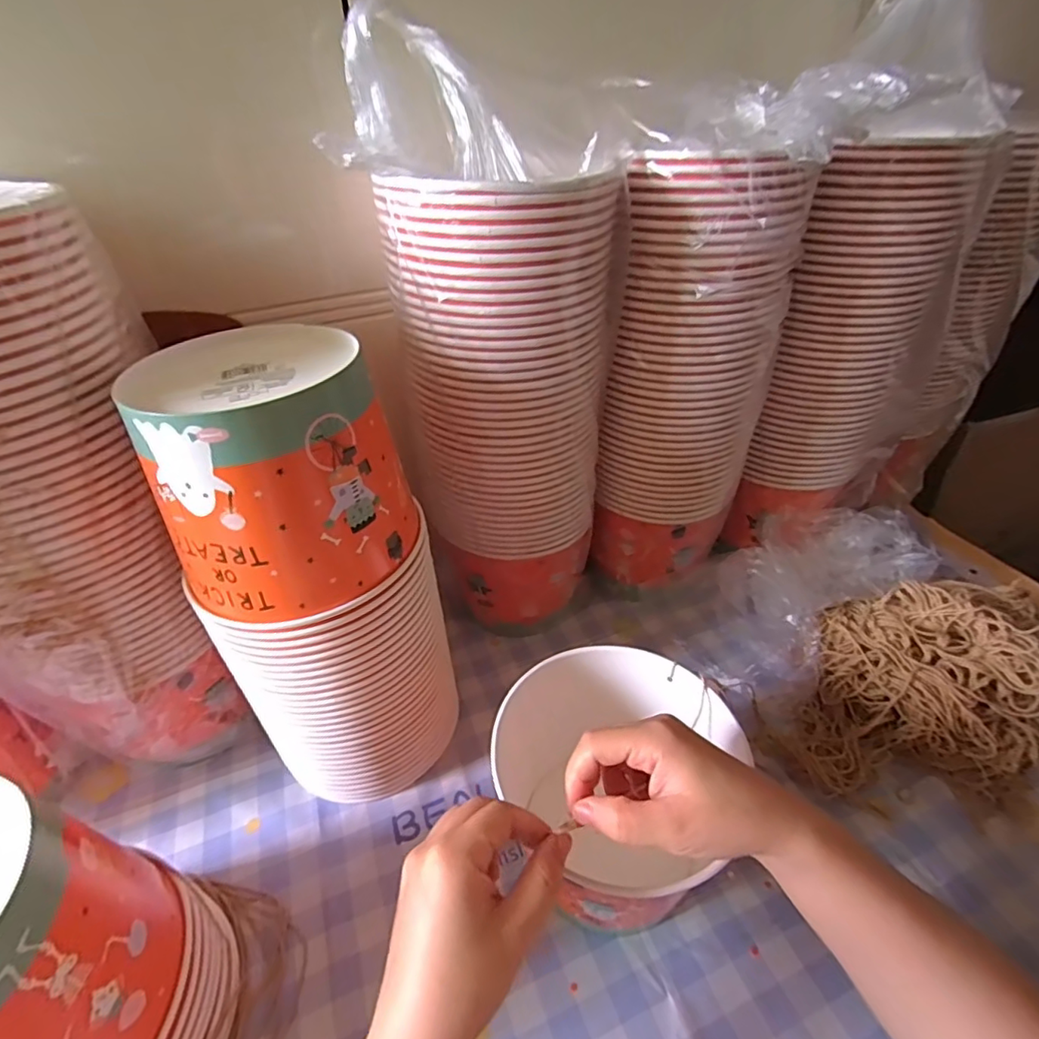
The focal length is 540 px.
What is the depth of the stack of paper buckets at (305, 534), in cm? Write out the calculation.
Endpoints: (220, 331), (396, 794)
Physical span ≈ 37.0 cm
Apparent span = √((396 - 220)² + (794 - 331)²) = 495 px
Distance from the camera = focal length · physical span / apparent span = 540 · 37.0 / 495 = 40.4 cm
